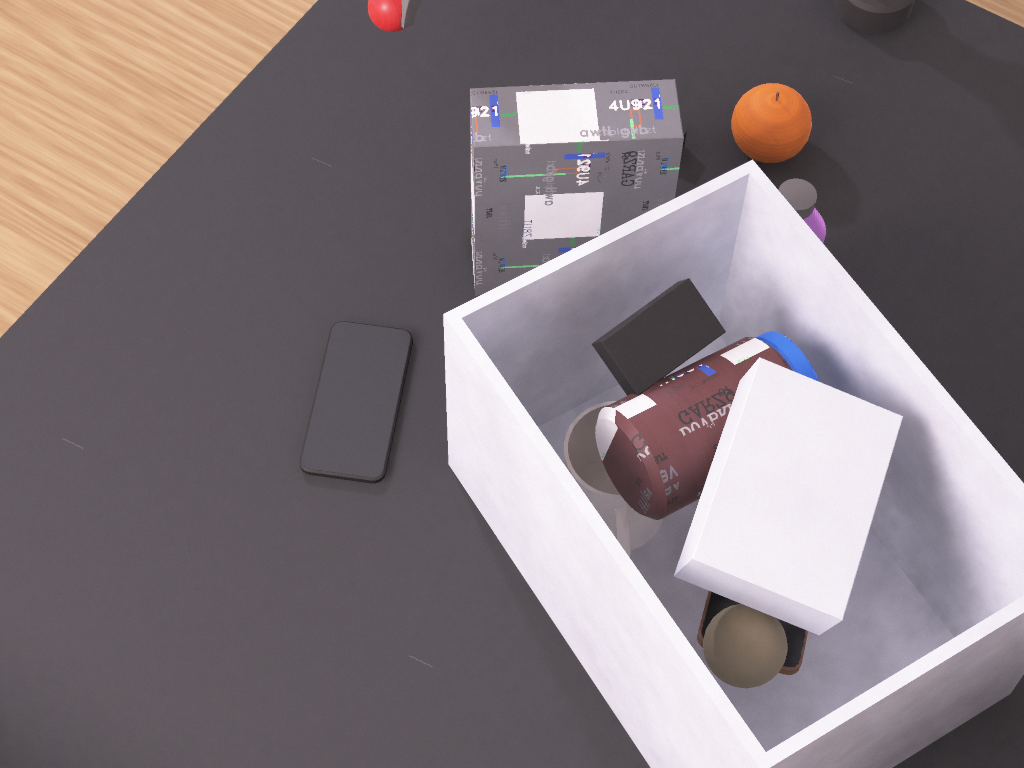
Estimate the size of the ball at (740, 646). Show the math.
True size ~ 5.5 cm
Endpoints: (706, 632), (783, 664)
Apparent size = sqrt((783 - 706)**2 + (664 - 632)**2) = 83 px
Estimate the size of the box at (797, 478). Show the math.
True size ~ 15.9 cm
Endpoints: (754, 608), (829, 386)
Apparent size = sqrt((829 - 754)**2 + (608 - 386)**2) = 234 px
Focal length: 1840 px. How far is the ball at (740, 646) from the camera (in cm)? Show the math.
Depth = focal length * true size / apparent size = 1840 * 5.5 / 83 = 121.9 cm
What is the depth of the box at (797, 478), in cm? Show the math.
Depth = focal length * true size / apparent size = 1840 * 15.9 / 234 = 125.0 cm
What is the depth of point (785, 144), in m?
1.571
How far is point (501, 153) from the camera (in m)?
1.375
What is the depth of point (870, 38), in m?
1.688
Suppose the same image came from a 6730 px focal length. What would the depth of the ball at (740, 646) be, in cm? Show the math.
Depth = focal length * true size / apparent size = 6730 * 5.5 / 83 = 446.0 cm
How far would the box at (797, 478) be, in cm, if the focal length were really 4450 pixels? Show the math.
Depth = focal length * true size / apparent size = 4450 * 15.9 / 234 = 302.4 cm
